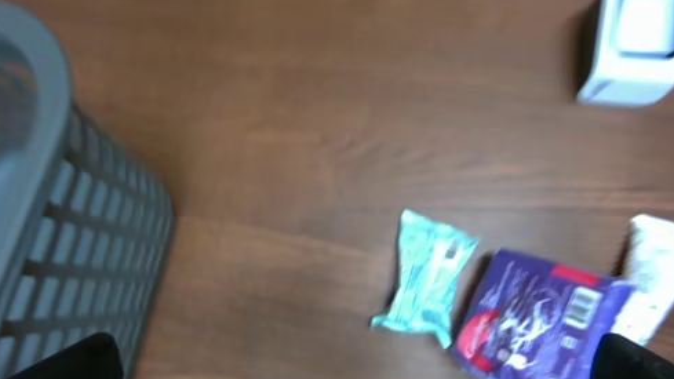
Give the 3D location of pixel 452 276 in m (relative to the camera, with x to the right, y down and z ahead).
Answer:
(0.119, 0.089, 0.456)

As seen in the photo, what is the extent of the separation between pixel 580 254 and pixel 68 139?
48.2 cm

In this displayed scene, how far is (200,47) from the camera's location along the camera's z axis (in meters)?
0.568

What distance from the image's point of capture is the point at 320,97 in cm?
54.1

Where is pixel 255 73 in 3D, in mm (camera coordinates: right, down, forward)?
(-99, -141, 554)

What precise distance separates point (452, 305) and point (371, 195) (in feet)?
0.487

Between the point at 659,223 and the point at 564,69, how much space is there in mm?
204

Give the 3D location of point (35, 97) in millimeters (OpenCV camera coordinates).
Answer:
(-167, -51, 251)

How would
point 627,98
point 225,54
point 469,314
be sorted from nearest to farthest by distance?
point 469,314, point 627,98, point 225,54

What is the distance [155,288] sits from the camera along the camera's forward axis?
0.499 metres

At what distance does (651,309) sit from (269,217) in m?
0.394

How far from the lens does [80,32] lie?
58.6cm

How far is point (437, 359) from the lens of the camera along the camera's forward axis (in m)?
0.459

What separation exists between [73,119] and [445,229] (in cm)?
35.6

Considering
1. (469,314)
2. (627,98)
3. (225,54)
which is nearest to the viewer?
(469,314)

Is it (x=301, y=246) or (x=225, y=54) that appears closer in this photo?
(x=301, y=246)

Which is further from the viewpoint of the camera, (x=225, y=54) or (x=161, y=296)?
(x=225, y=54)

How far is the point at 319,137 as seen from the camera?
0.528 metres

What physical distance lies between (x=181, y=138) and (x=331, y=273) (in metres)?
0.241

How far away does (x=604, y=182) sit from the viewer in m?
0.491

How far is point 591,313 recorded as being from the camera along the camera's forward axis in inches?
14.04

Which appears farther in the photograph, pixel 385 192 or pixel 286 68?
pixel 286 68

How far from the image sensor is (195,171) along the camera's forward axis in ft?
1.734
